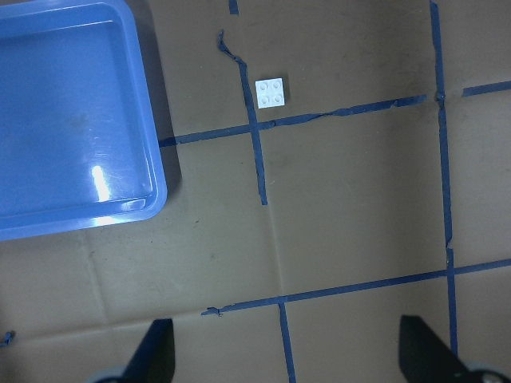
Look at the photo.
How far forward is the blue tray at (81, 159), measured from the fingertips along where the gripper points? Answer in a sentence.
The fingertips would draw even with the blue tray after a forward move of 32 cm.

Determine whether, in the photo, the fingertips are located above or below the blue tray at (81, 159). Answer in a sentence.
The fingertips appear below the blue tray at (81, 159) in the photo.

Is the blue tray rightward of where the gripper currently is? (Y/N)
N

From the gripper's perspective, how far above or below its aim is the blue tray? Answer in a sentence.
In the eye-in-hand camera, the up/down gap between the gripper's aim and the blue tray is 7 cm up.

